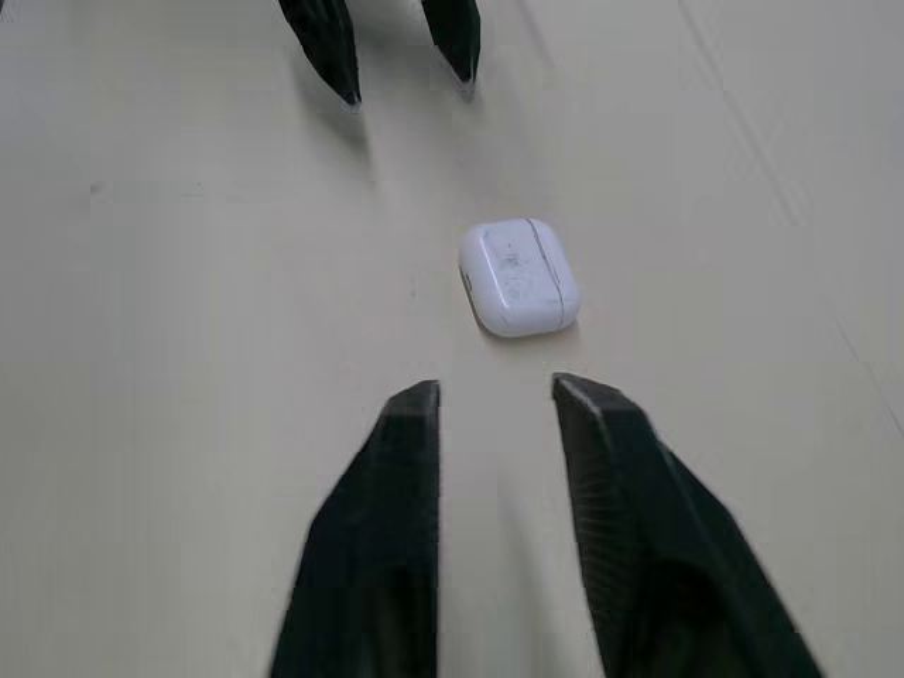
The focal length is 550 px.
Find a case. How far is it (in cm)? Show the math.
Position in the image: (519, 276)
Endpoints: (465, 288), (569, 267)
Span in pixels = √((569 - 465)² + (288 - 267)²) = 106 px
True span ≈ 4.2 cm
Depth = focal length × true span / span in pixels = 550 × 4.2 / 106 = 21.8 cm
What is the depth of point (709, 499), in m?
0.066
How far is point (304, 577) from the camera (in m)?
0.061
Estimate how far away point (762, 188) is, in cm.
30.1
